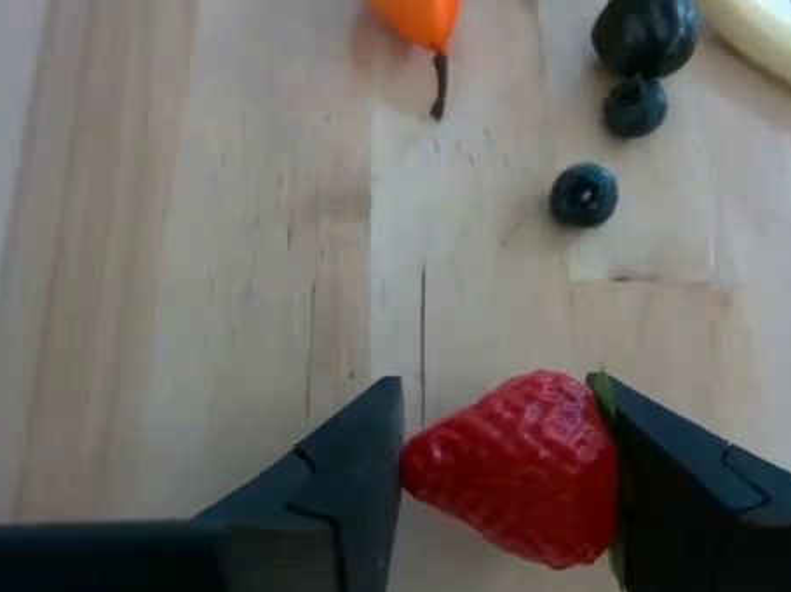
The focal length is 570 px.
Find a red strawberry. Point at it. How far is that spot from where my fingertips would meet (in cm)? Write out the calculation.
Where the fingertips would meet: pixel (504, 406), depth: about 10.9 cm
Red strawberry: pixel (516, 465), depth: about 8.6 cm
Forward = object depth - fingertip depth = 8.6 - 10.9 = -2.3 cm
Right of the fingertips: about 0.0 cm
Down from the fingertips: about 0.5 cm
Distance = sqrt(forward^2 + right^2 + down^2) = sqrt((-2.3)^2 + 0.0^2 + 0.5^2) = 2.4 cm
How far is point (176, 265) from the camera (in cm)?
11.8
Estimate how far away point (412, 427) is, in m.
0.115
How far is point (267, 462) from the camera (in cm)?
10.8
